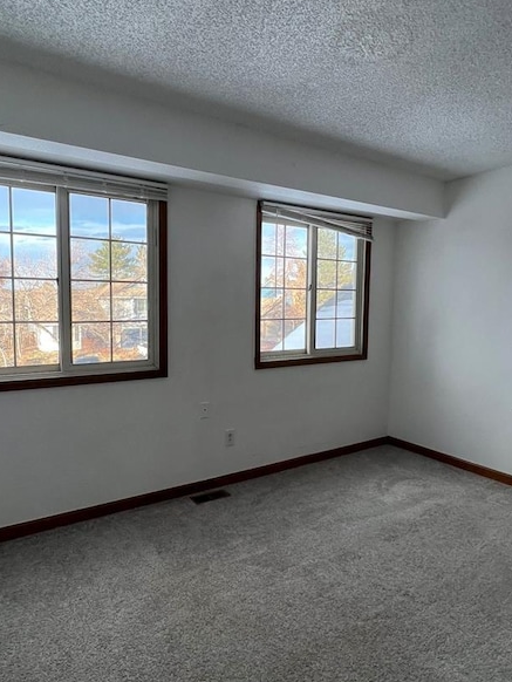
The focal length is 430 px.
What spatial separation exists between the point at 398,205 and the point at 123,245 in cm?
223

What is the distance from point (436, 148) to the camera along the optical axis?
10.3 ft

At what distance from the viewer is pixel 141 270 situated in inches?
115

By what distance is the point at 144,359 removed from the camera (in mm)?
2999

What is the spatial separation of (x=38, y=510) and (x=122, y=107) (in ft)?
7.83

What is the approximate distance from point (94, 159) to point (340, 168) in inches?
69.2

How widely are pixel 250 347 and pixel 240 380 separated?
27 centimetres

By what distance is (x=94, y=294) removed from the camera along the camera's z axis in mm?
2734

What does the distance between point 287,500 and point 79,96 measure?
9.25ft

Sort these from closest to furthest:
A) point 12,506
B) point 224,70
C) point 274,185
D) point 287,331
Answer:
point 224,70, point 12,506, point 274,185, point 287,331

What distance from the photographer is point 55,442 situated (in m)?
2.58

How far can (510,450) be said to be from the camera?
3.64 metres

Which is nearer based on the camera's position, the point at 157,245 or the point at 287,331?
the point at 157,245

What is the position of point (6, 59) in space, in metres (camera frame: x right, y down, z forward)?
(-1.14, -1.28, 1.85)

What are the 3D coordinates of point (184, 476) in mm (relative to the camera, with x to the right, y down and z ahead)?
(-544, 1006, 3166)

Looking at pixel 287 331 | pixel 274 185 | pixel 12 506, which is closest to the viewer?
pixel 12 506

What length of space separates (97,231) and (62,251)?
0.89 ft

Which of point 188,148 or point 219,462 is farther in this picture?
point 219,462

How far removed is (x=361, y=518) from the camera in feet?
9.62

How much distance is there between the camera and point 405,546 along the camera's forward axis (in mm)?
2613

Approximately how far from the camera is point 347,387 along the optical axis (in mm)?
4137

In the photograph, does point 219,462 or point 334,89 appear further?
point 219,462

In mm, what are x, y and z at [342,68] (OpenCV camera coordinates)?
(386, -1253, 2046)
